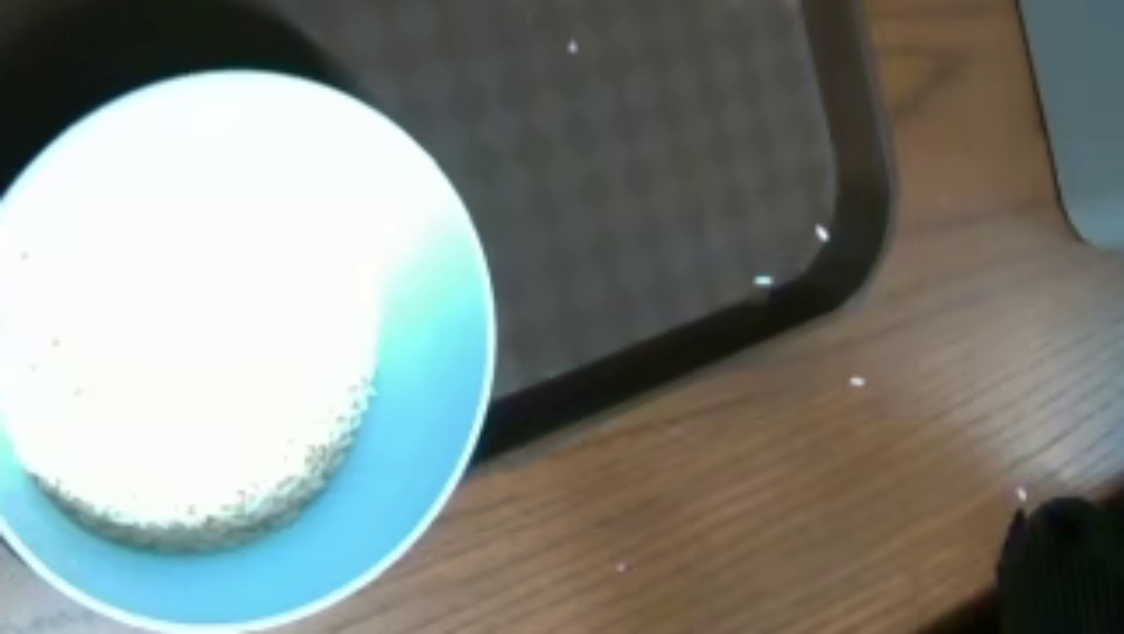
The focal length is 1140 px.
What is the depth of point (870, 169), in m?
0.392
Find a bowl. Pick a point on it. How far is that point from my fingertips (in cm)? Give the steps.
Where the fingertips would meet: pixel (466, 558), depth ~ 9.5 cm
Bowl: pixel (232, 166), depth ~ 26.9 cm
Ahead = object depth - fingertip depth = 26.9 - 9.5 = 17.4 cm
Right of the fingertips ~ -5.7 cm
Down from the fingertips ~ -3.1 cm
Distance = sqrt(ahead**2 + right**2 + down**2) = sqrt(17.4**2 + (-5.7)**2 + (-3.1)**2) = 18.6 cm
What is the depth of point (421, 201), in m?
0.271
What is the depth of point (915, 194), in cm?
41.9
